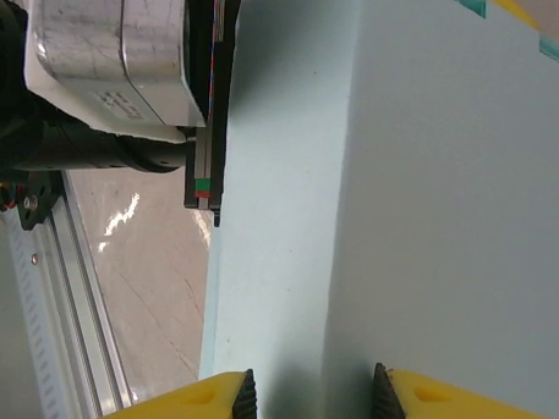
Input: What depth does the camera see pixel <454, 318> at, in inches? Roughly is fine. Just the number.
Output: 4
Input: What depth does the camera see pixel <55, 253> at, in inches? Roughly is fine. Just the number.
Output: 16
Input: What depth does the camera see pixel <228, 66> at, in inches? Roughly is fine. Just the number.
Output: 5
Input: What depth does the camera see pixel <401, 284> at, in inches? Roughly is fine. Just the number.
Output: 4
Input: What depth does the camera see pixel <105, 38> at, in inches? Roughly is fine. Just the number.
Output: 3
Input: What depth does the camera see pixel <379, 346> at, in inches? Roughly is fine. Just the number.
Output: 4
